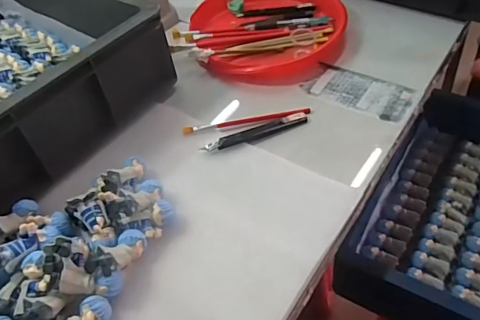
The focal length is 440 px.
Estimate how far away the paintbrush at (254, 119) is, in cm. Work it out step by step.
Opposite edges: (182, 132), (311, 111)
Actual span across the line of sight: about 17.0 cm
Apparent span = sqrt((311 - 182)^2 + (132 - 111)^2) = 131 px
Depth = focal length * actual span / apparent span = 440 * 17.0 / 131 = 57.1 cm
